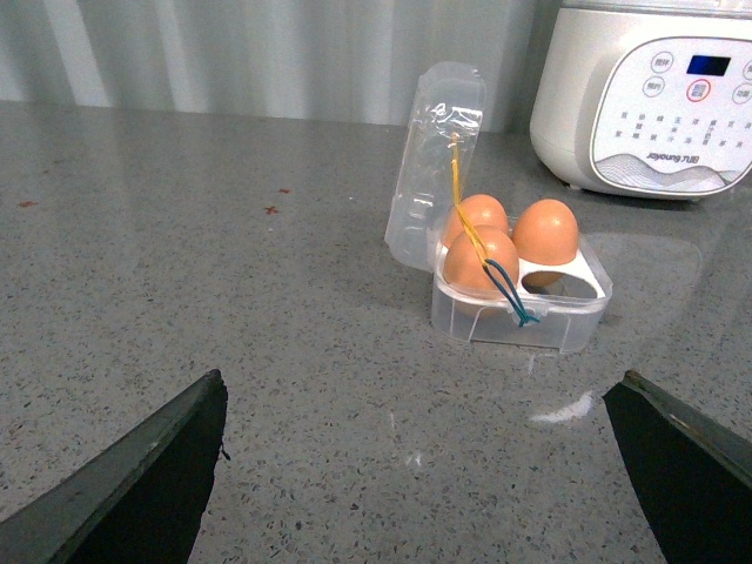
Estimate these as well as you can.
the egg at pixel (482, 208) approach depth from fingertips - 19.8 cm
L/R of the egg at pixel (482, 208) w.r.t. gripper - right
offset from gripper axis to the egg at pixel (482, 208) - 5.7 cm right; 3.2 cm down
